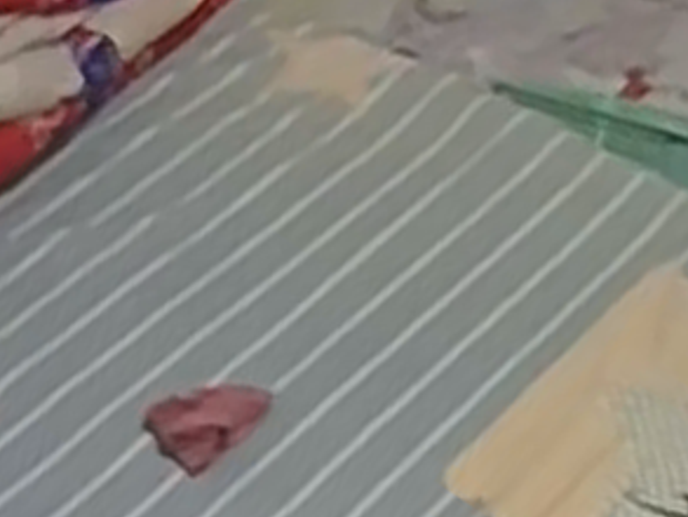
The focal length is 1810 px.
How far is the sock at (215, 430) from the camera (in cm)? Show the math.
Opposite edges: (162, 456), (250, 385)
Actual size ≈ 9.1 cm
Apparent size = √((250 - 162)² + (456 - 385)²) = 113 px
Distance from the camera = focal length · actual size / apparent size = 1810 · 9.1 / 113 = 145.8 cm
